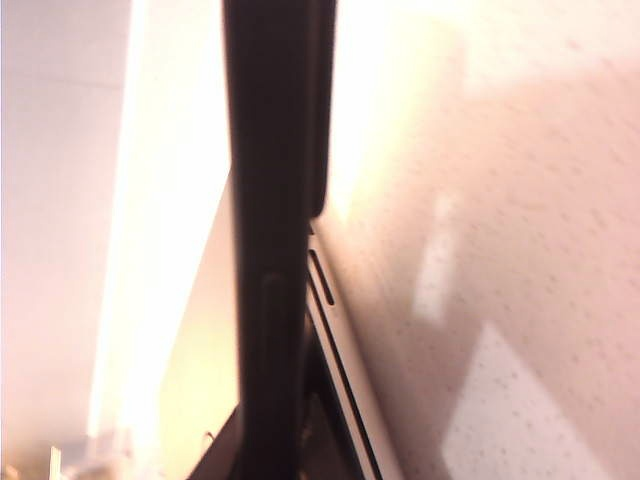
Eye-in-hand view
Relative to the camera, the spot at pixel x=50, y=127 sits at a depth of 15 in.
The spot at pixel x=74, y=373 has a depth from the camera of 29 in.
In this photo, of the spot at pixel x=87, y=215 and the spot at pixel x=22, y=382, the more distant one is the spot at pixel x=22, y=382.
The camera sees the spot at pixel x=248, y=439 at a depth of 3 in.
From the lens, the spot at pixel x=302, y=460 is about 3 in away.
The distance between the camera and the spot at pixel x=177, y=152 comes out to 13 in.
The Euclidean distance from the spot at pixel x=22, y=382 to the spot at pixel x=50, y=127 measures 20 in.
